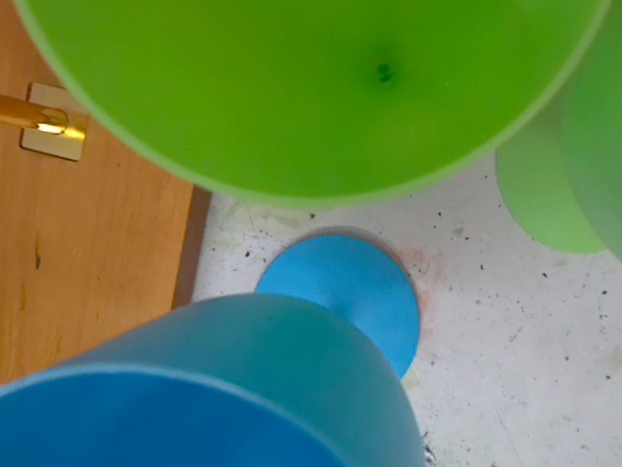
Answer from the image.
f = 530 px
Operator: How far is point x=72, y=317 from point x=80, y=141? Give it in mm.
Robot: 68 mm
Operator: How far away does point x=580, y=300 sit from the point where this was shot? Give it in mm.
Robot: 217 mm
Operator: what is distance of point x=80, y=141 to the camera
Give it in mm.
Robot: 237 mm
